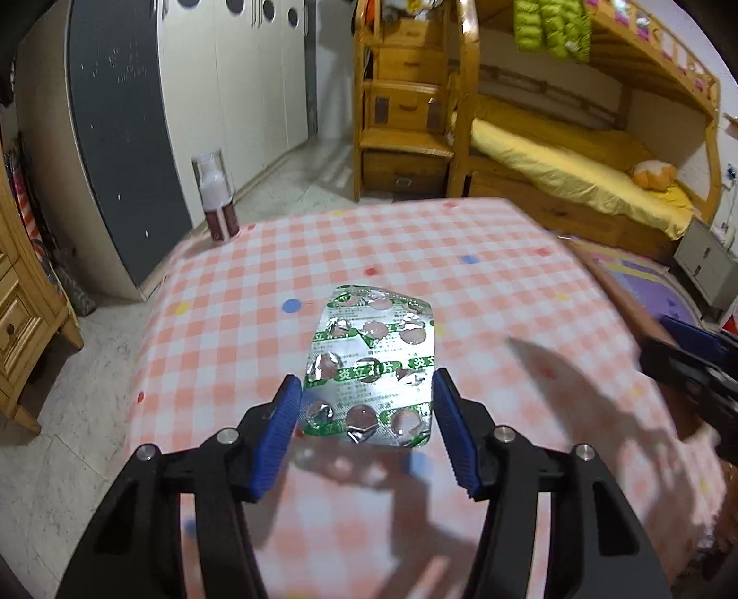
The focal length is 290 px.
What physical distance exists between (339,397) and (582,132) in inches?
109.46

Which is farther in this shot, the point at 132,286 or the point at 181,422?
the point at 132,286

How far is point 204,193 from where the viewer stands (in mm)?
237

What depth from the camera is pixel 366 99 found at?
4.033ft

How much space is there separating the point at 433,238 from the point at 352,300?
159 mm

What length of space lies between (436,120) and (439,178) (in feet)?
1.139

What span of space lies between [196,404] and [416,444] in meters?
0.131

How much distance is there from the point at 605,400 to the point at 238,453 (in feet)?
0.722

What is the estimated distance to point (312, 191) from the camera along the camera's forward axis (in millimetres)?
1400

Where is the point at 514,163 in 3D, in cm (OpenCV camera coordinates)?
(60.1, -56.8, 100.7)

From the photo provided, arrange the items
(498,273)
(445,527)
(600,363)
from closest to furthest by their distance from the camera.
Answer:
(445,527), (600,363), (498,273)

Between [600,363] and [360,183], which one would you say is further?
[360,183]

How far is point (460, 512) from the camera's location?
107 millimetres

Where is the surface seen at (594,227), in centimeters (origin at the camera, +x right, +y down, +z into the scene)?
(114.0, -37.3, 111.3)

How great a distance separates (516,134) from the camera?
1.281 meters

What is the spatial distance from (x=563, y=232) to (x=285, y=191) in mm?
1431

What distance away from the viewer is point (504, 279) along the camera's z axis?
0.237 meters

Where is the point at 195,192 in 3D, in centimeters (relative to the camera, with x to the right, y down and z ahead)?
(-71.2, -44.7, 99.0)

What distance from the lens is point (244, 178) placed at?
134.1 centimetres

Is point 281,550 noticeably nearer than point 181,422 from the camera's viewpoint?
Yes

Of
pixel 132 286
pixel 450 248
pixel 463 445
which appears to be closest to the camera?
pixel 463 445

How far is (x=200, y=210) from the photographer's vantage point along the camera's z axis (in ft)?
3.434

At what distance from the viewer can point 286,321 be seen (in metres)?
0.197
